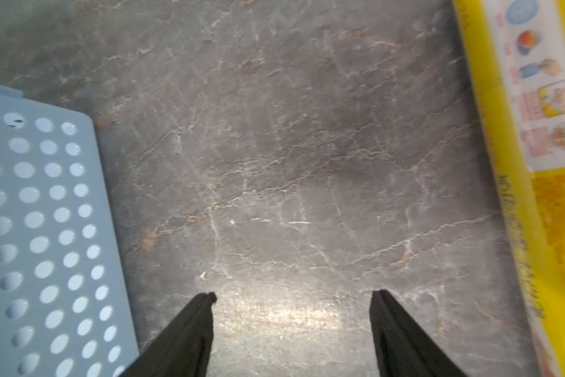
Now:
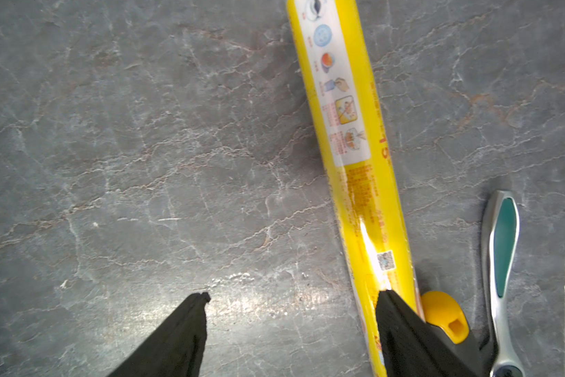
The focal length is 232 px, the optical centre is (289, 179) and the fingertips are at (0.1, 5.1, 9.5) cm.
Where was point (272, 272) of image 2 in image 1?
[411, 292]
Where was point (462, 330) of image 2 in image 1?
out of view
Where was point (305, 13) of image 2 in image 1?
out of view
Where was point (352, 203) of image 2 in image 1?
[555, 220]
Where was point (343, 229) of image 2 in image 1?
[529, 251]
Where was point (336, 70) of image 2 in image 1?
[542, 50]
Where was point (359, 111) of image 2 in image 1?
out of view
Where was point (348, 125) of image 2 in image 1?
[557, 118]
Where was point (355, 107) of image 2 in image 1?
out of view
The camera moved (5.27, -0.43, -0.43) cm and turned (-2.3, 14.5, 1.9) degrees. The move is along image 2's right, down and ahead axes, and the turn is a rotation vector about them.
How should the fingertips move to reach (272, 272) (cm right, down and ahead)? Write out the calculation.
Same point in image 1: (411, 292)
Lens distortion: small
With the camera's turn undone = (411, 292) rotated by (2.3, -14.5, -1.9) degrees = (345, 268)
Disparity in x = 345 - 272 = 73 px
Pixels from centre = 345 - 289 = 56 px
Depth = (focal length · move right - pixels from centre · move ahead) / disparity = (232 · 5.27 - 56 · (-0.43)) / 73 = (1222.64 - (-24.08)) / 73 = 1246.72 / 73 = 17.1 cm
Right of the camera ≈ -1.2 cm
Down from the camera ≈ 6.3 cm
From the fingertips = (right, down, depth) - fingertips = (-1.2, 6.3, 17.1) - (0.1, 5.1, 9.5) = (-1.3, 1.2, 7.6) cm
Would the fingertips close on that exact spot? no
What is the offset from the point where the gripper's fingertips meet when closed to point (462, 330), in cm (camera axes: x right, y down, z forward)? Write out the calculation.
Same point in image 1: out of view, so can't triangulate
Depth ≈ 14.9 cm
Right of the camera ≈ 11.2 cm
Down from the camera ≈ 9.1 cm
From the fingertips = (right, down, depth) - fingertips = (11.2, 9.1, 14.9) - (0.1, 5.1, 9.5) = (11.1, 4.0, 5.4) cm
Would the fingertips close on that exact spot? no
